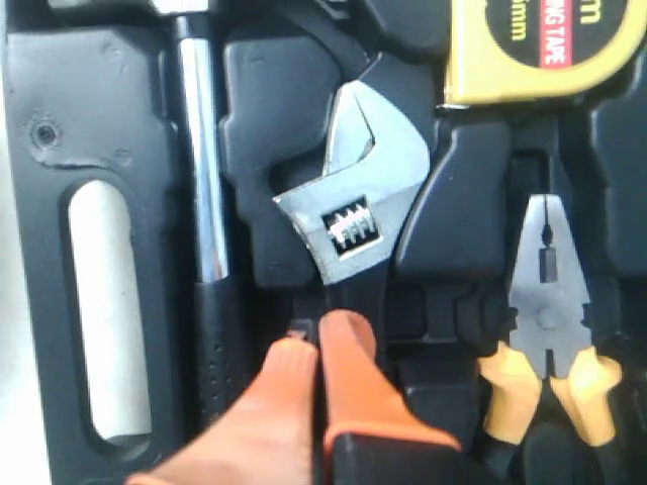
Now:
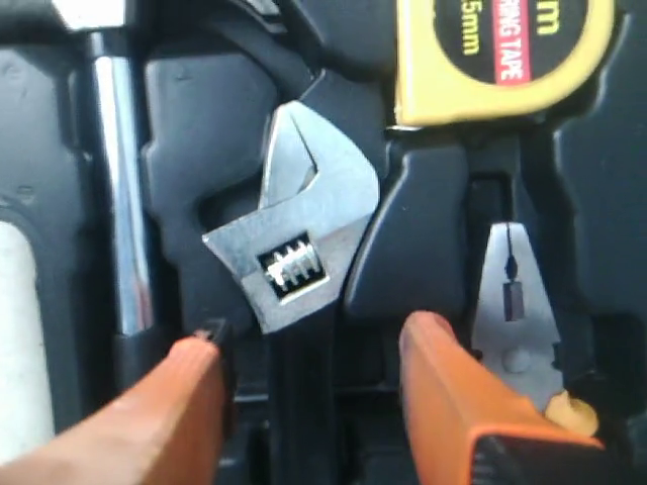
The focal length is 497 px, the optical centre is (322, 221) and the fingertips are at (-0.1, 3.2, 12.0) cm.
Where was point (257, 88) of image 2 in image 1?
[322, 68]
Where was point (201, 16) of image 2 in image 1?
[272, 3]
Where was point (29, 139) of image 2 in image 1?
[125, 109]
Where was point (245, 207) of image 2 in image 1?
[309, 173]
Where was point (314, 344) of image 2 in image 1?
[368, 296]
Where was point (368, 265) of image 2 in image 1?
[417, 228]
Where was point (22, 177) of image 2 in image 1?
[119, 142]
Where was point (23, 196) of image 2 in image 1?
[120, 159]
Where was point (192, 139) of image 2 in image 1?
[264, 113]
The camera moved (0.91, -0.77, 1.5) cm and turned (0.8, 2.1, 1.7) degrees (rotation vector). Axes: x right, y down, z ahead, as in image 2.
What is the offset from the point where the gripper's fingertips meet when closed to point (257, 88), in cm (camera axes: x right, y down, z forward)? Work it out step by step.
Same point in image 1: (322, 68)
Lens distortion: small
With the camera's turn undone = (322, 68) rotated by (-0.8, -2.1, -1.7) degrees = (299, 76)
Shift in x = 299 - 257 = 42 px
Pixels from centre = 299 - 322 = -23 px
Depth = (focal length * move right - pixels from centre * move ahead) / shift = (497 * 0.91 - (-23) * 1.5) / 42 = (452.27 - (-34.5)) / 42 = 486.77 / 42 = 11.6 cm
Right of the camera = (x - centre x) * depth / focal length = (257 - 322) * 11.6 / 497 = -1.5 cm
Down from the camera = (y - centre y) * depth / focal length = (88 - 221) * 11.6 / 497 = -3.1 cm
Offset = (right, down, depth) - fingertips = (-1.5, -3.1, 11.6) - (-0.1, 3.2, 12.0) = (-1.4, -6.3, -0.4) cm
Between the fingers? no
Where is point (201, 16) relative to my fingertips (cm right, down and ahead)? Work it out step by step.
Same point in image 1: (272, 3)
Lens distortion: small
With the camera's turn undone = (272, 3) rotated by (-0.8, -2.1, -1.7) degrees = (248, 12)
Shift in x = 248 - 201 = 47 px
Pixels from centre = 248 - 322 = -74 px
Depth = (focal length * move right - pixels from centre * move ahead) / shift = (497 * 0.91 - (-74) * 1.5) / 47 = (452.27 - (-111)) / 47 = 563.27 / 47 = 12.0 cm
Right of the camera = (x - centre x) * depth / focal length = (201 - 322) * 12.0 / 497 = -2.9 cm
Down from the camera = (y - centre y) * depth / focal length = (16 - 221) * 12.0 / 497 = -4.9 cm
Offset = (right, down, depth) - fingertips = (-2.9, -4.9, 12.0) - (-0.1, 3.2, 12.0) = (-2.8, -8.1, 0.0) cm
Between the fingers? no
